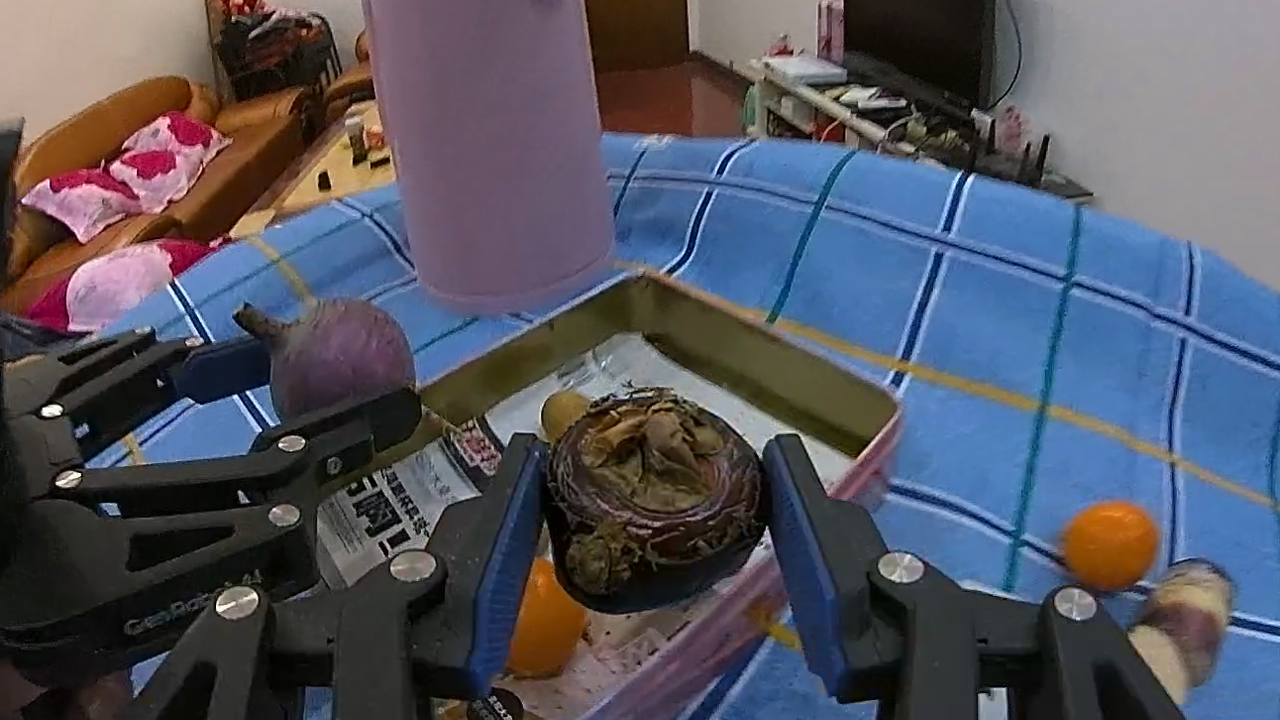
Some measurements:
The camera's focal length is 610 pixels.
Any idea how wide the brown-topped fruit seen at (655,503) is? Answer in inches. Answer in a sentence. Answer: The width of the brown-topped fruit seen at (655,503) is 1.6in.
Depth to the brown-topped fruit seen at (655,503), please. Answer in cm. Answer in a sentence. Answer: The estimated depth of the brown-topped fruit seen at (655,503) from the camera is 10.1cm.
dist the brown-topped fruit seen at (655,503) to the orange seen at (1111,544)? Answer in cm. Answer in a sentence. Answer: In the real scene, the brown-topped fruit seen at (655,503) and the orange seen at (1111,544) are separated by 18.8cm, point to point.
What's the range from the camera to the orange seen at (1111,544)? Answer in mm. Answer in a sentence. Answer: The orange seen at (1111,544) appears at a camera distance of 162mm.
